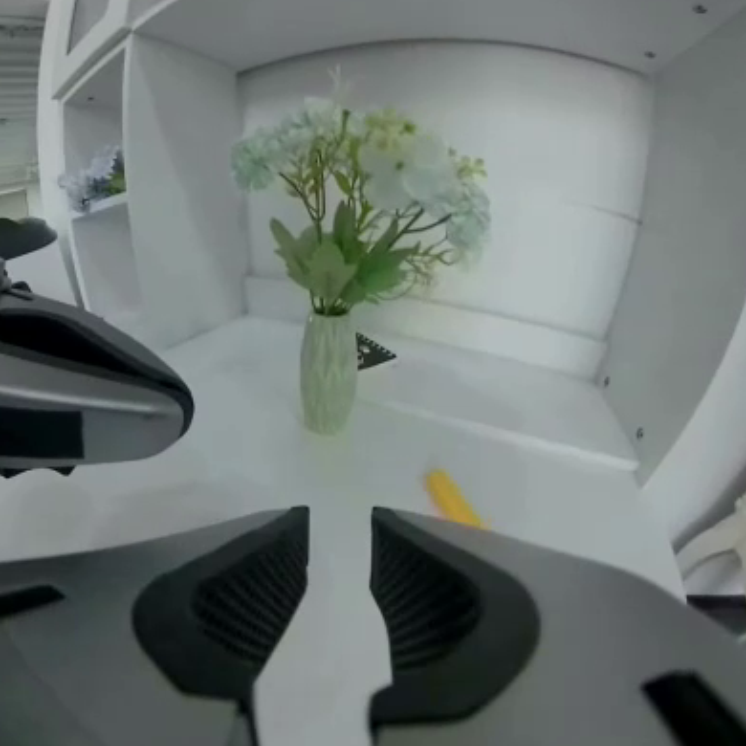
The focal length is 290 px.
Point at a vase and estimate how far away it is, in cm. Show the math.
Position in the image: (328, 372)
Edge pixels: (301, 373), (356, 373)
Size in the image = 356 - 301 = 55 px
True size ≈ 4.9 cm
Depth = focal length · true size / size in the image = 290 · 4.9 / 55 = 25.8 cm
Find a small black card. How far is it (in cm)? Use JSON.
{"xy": [377, 354], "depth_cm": 40.1}
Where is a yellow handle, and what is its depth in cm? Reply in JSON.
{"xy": [450, 498], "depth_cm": 21.6}
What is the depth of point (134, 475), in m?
0.229
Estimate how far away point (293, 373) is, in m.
0.399
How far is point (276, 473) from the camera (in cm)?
24.9
